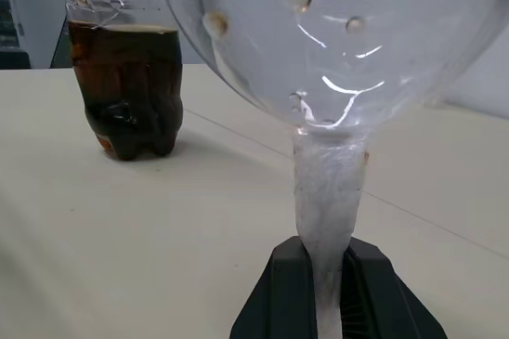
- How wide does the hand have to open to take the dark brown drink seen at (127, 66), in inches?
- Something like 2.5 in.
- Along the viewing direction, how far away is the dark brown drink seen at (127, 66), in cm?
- The dark brown drink seen at (127, 66) sits about 23.7 cm away.
